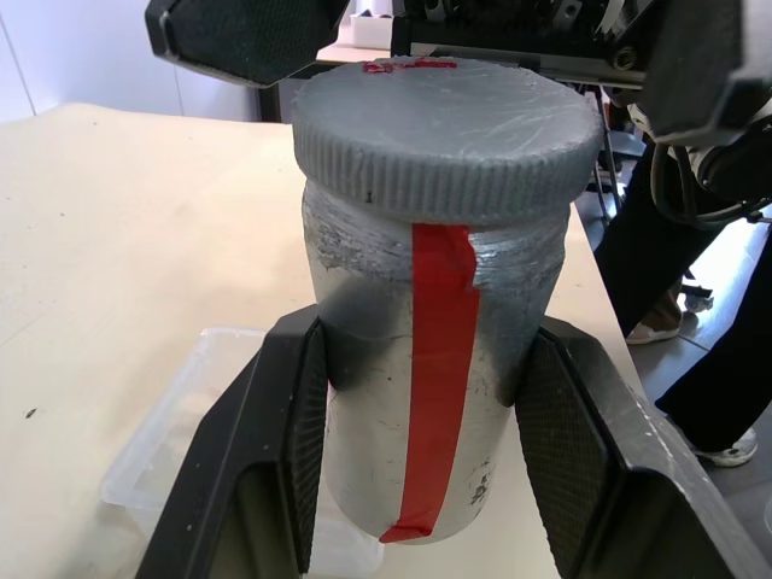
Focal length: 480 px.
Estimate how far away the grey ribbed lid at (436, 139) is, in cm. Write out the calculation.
Real span ≈ 4.3 cm
Endpoints: (295, 132), (598, 148)
Span in pixels = √((598 − 295)² + (148 − 132)²) = 303 px
Distance = focal length × real span ÷ span in pixels = 480 × 4.3 ÷ 303 = 6.8 cm
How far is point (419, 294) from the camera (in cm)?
6.8
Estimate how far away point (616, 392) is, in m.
0.067
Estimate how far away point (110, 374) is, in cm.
27.2
